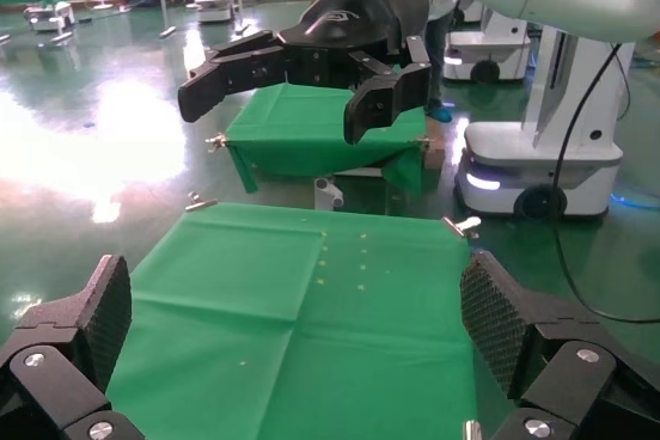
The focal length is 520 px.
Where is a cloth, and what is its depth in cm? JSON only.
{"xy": [287, 140], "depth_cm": 139.5}
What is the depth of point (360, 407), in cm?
65.9
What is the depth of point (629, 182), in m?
2.215
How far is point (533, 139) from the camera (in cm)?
189.5
